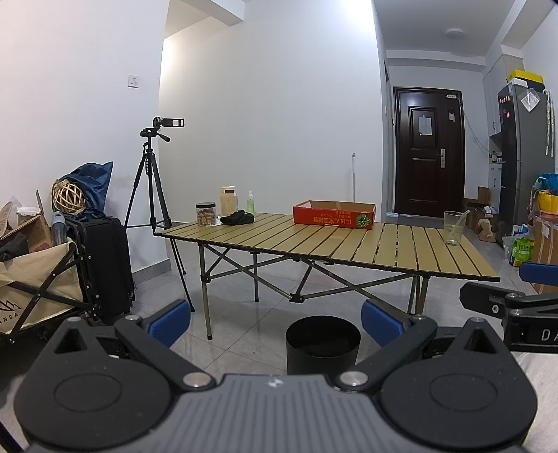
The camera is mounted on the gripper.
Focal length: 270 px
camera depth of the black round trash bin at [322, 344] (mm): 835
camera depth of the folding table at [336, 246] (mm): 808
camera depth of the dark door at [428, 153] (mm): 3851
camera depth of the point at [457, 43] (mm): 2654
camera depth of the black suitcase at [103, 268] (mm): 1010
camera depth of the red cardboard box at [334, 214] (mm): 1063
